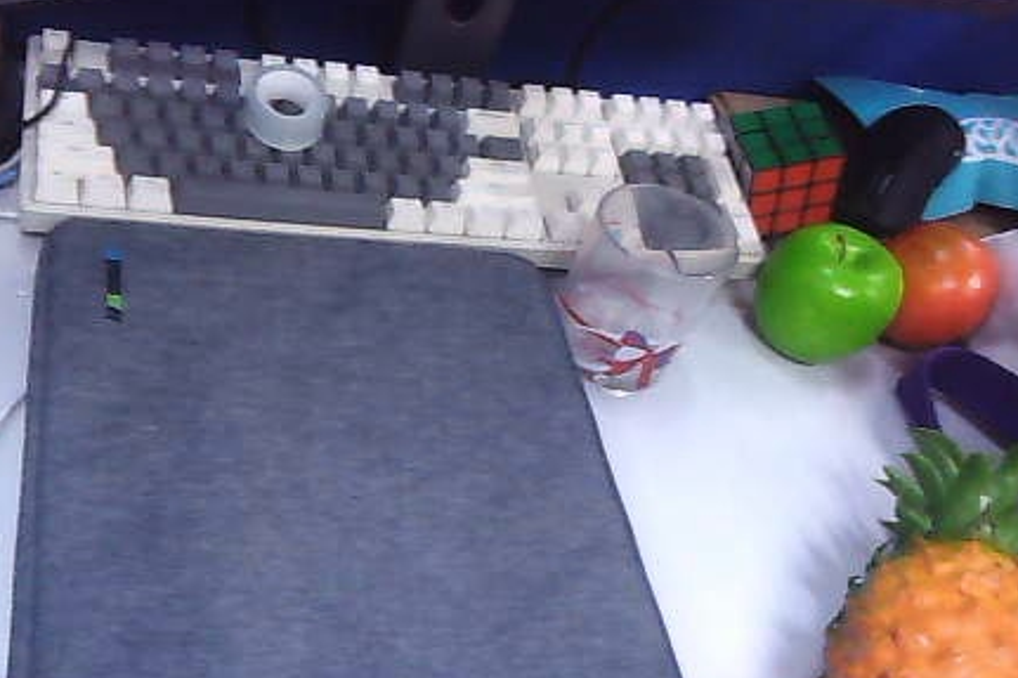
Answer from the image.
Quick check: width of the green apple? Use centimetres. 7.7 centimetres
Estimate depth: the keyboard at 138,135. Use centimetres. 59.1 centimetres
